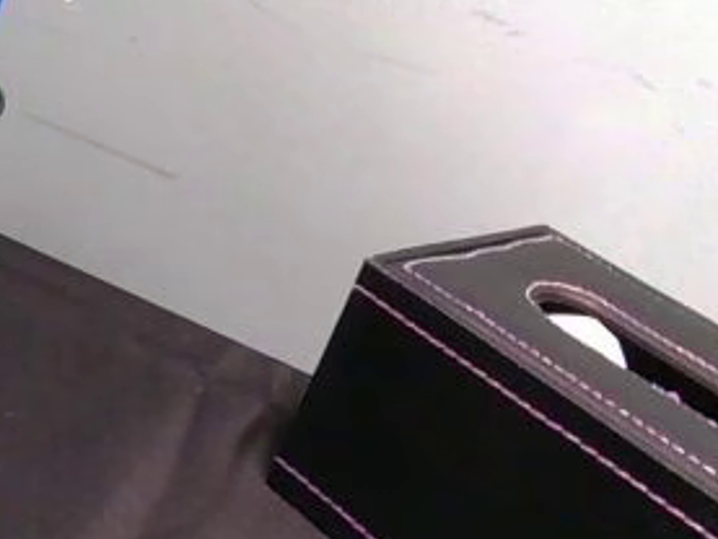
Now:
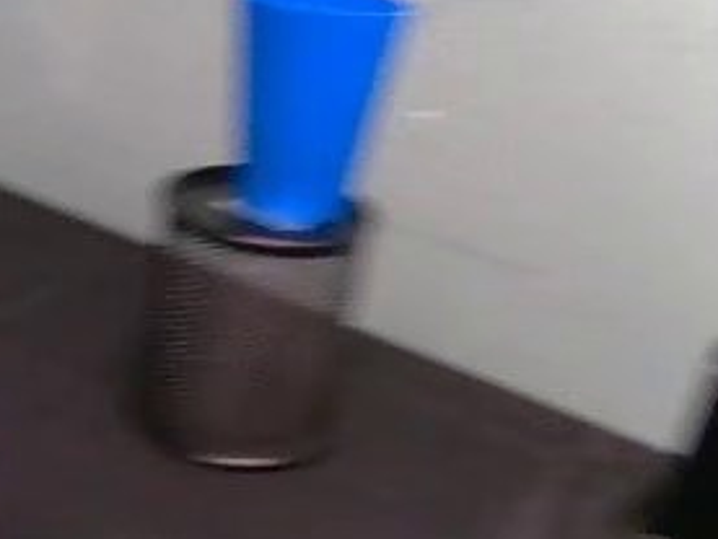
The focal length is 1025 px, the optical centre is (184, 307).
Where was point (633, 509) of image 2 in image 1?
[267, 433]
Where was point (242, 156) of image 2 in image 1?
out of view
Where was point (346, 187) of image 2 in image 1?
out of view
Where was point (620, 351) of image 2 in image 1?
[244, 260]
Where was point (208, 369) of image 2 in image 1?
out of view
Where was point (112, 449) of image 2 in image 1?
out of view
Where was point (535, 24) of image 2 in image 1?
out of view
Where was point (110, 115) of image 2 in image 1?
out of view
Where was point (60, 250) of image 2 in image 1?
out of view
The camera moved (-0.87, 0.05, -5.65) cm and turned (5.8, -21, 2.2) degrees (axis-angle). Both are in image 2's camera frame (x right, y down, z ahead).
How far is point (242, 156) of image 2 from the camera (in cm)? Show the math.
Match in image 1: out of view, so can't triangulate
Depth by eye ≈ 39.4 cm
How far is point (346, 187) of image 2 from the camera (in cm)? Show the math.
Match in image 1: out of view, so can't triangulate
Depth by eye ≈ 39.2 cm
